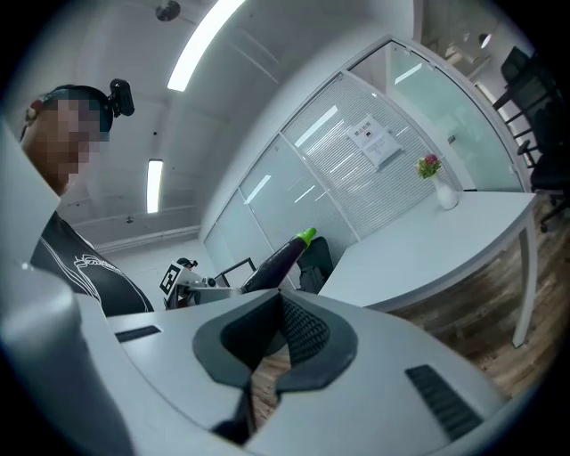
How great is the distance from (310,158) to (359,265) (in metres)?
1.276

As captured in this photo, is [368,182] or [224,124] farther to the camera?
[224,124]

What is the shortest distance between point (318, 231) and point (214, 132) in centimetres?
280.8

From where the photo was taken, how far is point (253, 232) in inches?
87.61

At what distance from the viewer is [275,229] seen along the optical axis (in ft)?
6.379

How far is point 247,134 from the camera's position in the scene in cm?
197.6

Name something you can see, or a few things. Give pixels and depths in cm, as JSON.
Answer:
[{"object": "eggplant", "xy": [278, 257], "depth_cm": 17.5}]

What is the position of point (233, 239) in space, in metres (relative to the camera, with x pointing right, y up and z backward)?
(-1.011, -0.290, -2.584)

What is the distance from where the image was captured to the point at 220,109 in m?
1.951

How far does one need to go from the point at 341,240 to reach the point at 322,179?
72.0 centimetres

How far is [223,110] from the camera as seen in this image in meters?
2.000

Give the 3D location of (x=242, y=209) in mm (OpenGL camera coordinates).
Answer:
(-731, 260, -2289)

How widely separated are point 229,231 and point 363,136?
266.3cm

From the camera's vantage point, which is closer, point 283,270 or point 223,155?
point 283,270

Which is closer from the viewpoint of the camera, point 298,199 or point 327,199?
point 327,199

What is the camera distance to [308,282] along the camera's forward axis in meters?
1.355

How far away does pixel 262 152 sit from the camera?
182.9 centimetres

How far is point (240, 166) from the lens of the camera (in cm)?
216.4
